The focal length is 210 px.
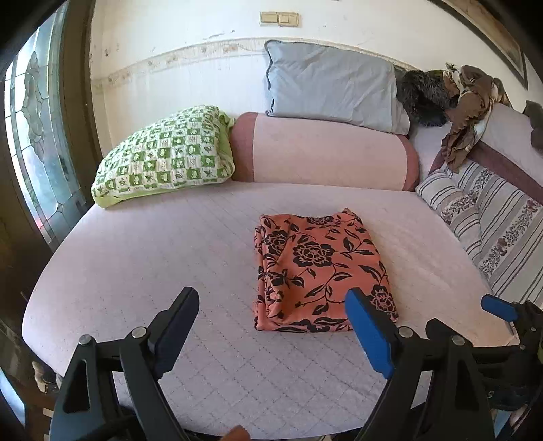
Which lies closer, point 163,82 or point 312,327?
point 312,327

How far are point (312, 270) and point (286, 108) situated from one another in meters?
0.65

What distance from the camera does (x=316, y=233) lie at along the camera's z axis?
0.42 m

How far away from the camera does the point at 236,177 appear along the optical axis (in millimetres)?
720

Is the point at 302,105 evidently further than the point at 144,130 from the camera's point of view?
Yes

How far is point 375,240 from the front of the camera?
1.517 feet

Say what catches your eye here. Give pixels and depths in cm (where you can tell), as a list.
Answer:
- grey pillow (333, 92): 65.3 cm
- pink bolster (326, 153): 67.4 cm
- stained-glass window (37, 136)
- green checked pillow (166, 156): 53.5 cm
- pale quilted mattress (153, 258): 39.7 cm

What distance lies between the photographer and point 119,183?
1.622 feet

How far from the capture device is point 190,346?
0.26 meters

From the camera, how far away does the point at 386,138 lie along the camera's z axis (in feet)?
2.26

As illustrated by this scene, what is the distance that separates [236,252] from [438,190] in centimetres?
75.1

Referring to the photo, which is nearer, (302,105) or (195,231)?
(195,231)

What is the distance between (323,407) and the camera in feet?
0.64

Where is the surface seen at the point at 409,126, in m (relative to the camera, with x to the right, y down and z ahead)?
(0.692, -0.538, 0.773)

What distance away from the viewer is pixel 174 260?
0.40m

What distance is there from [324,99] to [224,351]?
0.84 meters

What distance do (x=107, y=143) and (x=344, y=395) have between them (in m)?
1.40

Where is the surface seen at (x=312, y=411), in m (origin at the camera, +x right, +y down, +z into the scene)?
(0.053, 0.227, 0.192)
